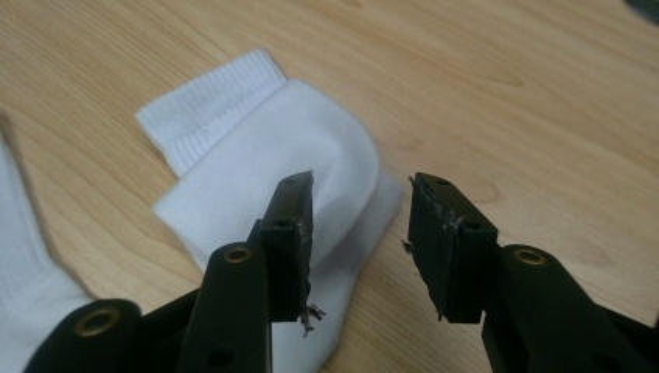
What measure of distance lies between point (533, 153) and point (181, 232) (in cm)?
16.0

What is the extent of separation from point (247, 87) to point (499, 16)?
0.147 m

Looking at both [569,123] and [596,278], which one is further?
[569,123]

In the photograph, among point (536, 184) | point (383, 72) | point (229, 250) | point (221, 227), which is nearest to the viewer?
point (229, 250)

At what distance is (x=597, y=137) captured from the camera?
0.161m

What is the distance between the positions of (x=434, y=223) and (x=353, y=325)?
6.9 cm

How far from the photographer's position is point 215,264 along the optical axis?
0.221ft

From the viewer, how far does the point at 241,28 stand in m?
0.189

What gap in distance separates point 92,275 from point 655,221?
242 millimetres

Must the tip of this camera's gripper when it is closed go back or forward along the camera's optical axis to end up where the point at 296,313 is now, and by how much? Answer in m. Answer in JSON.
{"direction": "back", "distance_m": 0.035}

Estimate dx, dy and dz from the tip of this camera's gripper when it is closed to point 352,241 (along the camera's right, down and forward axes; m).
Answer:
(0.001, 0.016, 0.028)

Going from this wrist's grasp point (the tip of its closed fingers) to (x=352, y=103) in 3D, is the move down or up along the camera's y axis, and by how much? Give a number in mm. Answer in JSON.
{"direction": "up", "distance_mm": 48}

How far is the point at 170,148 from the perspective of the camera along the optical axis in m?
0.151

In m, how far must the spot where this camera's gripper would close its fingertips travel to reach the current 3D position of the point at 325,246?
0.019

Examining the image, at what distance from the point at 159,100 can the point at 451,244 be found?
137mm

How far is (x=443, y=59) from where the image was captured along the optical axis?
0.179 m

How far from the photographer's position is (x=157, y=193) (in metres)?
0.154

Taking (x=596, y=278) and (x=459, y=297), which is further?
(x=596, y=278)

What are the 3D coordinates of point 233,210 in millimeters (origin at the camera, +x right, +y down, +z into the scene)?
(-37, 10, 132)

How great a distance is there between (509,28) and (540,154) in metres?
0.078

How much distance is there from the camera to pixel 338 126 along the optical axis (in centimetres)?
13.9

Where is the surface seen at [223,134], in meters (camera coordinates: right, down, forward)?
(-0.049, -0.024, 0.155)

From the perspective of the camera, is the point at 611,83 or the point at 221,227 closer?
the point at 221,227

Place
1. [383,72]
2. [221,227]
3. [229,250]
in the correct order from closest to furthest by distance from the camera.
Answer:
1. [229,250]
2. [221,227]
3. [383,72]

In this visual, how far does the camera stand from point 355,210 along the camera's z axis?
12.4cm

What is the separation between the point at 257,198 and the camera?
135mm

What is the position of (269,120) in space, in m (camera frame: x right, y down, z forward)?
(-0.026, -0.028, 0.146)
